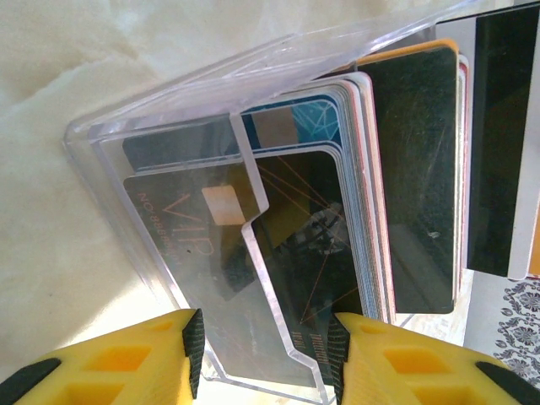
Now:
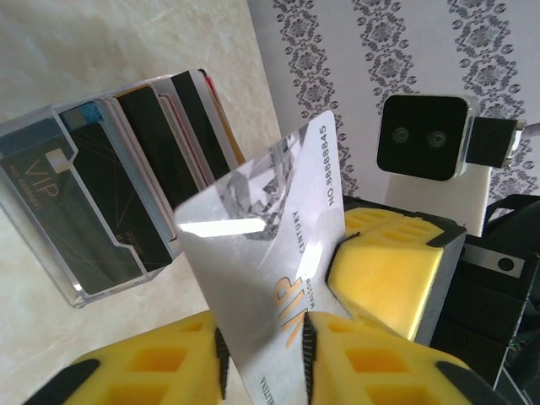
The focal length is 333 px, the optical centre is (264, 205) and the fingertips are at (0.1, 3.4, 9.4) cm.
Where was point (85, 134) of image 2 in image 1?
[292, 170]
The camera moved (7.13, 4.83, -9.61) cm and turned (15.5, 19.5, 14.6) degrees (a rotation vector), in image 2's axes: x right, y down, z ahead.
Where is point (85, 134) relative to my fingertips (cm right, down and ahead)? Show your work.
Same point in image 1: (292, 170)
Lens distortion: small
With the camera's turn undone = (292, 170) rotated by (-15.5, -19.5, -14.6) degrees = (179, 270)
Shift in y = 270 - 134 = 136 px
Pixels from centre = 270 - 205 = 65 px
Depth = (focal length · move down - pixels from centre · move ahead) / shift = (333 · 4.83 - 65 · (-9.61)) / 136 = (1608.39 - (-624.65)) / 136 = 2233.04 / 136 = 16.4 cm
Right of the camera = (x - centre x) · depth / focal length = (85 - 264) · 16.4 / 333 = -8.8 cm
Down from the camera = (y - centre y) · depth / focal length = (134 - 205) · 16.4 / 333 = -3.5 cm
From the fingertips = (right, down, depth) - fingertips = (-8.8, -3.5, 16.4) - (0.1, 3.4, 9.4) = (-8.9, -6.9, 7.0) cm
Would closing now pinch that exact spot? no
